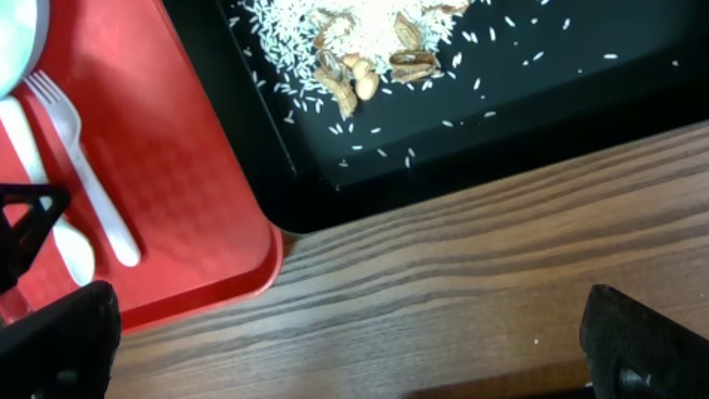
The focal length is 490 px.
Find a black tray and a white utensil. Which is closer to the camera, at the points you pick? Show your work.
Black tray: pixel (706, 40), depth ~ 23.4 cm
White utensil: pixel (64, 116), depth ~ 34.9 cm
Comparison: 23.4 < 34.9
Closer: black tray
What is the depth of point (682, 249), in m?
0.267
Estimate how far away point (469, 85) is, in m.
0.270
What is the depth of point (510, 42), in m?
0.258
